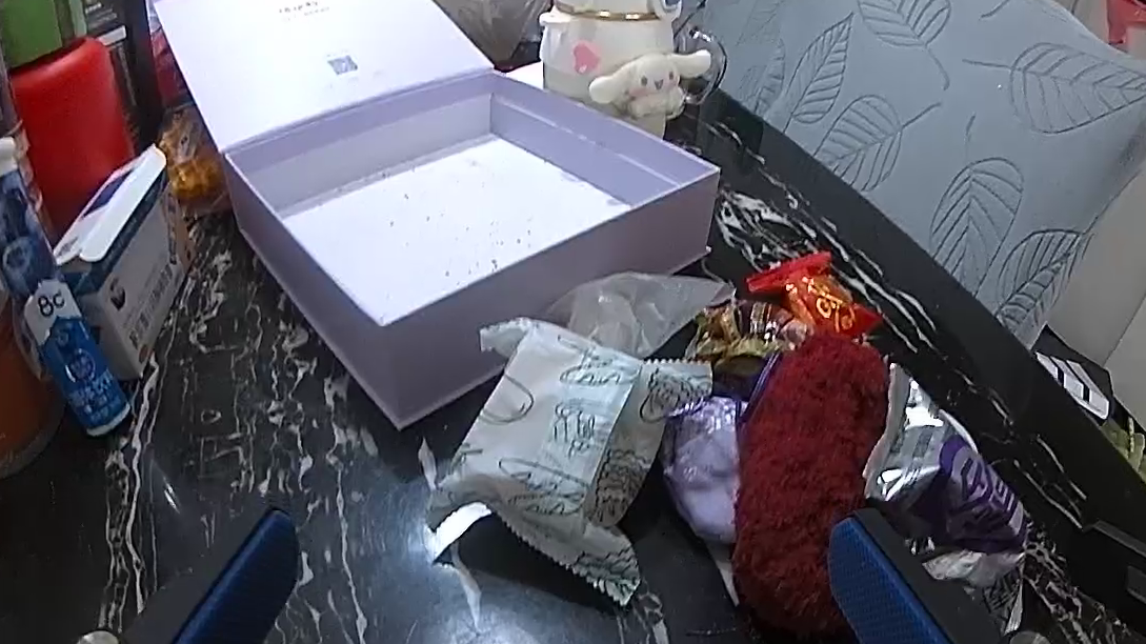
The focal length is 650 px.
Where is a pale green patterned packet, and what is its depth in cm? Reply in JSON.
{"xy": [561, 453], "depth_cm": 20.8}
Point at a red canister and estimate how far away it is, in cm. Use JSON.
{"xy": [66, 105], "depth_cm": 28.3}
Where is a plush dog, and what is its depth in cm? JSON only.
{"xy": [643, 82], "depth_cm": 40.9}
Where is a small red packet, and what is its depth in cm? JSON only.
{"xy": [813, 295], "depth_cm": 32.2}
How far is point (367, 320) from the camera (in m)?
0.255
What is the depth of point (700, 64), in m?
0.426
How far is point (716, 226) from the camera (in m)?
0.422
